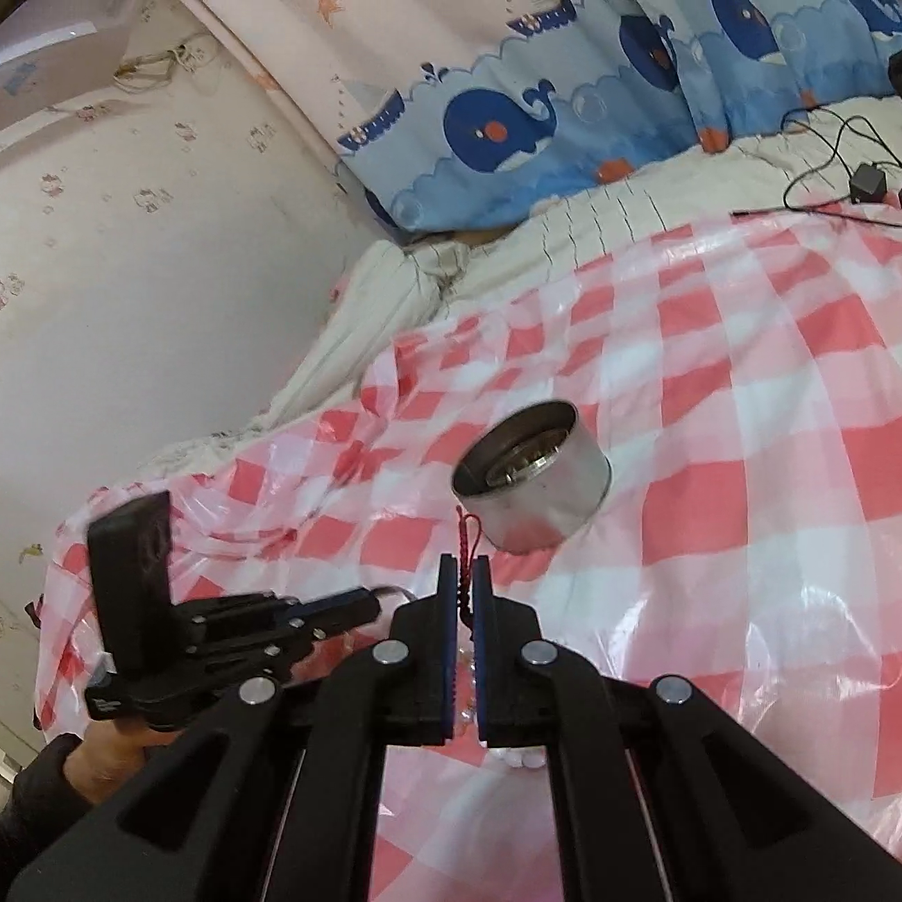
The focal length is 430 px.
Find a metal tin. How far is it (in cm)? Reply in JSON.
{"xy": [538, 474], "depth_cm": 23.3}
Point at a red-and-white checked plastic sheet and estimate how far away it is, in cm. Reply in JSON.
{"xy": [796, 396], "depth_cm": 17.4}
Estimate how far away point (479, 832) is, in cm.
12.8
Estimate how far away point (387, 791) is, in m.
0.168
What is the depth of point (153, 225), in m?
0.811
